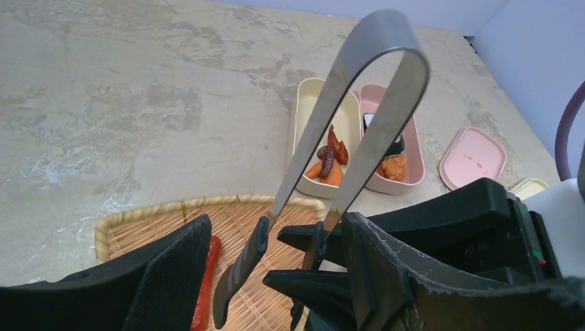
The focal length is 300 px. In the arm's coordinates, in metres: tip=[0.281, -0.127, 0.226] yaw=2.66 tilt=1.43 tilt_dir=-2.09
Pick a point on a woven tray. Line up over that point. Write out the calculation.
Woven tray: pixel (138, 221)
Where the gripper would land: (280, 216)
Gap right in the picture ≈ -0.104 m
Gap up in the picture ≈ 0.055 m
Picture right, in the arm's axes = (cos(yaw), sin(yaw)) = (cos(2.66), sin(2.66)) = (-0.886, 0.463)
Picture up, in the arm's axes = (-sin(yaw), cos(yaw)) = (-0.463, -0.886)
Move = gap right × picture right + gap up × picture up = -0.104 × (-0.886, 0.463) + 0.055 × (-0.463, -0.886) = (0.067, -0.097) m
Target = tip + move = (0.281, -0.127) + (0.067, -0.097) = (0.348, -0.224) m
Distance to move = √(0.067² + (-0.097)²) = 0.118 m
Lined up to begin with (within 0.02 m)? 0.118 ≥ 0.02, so no
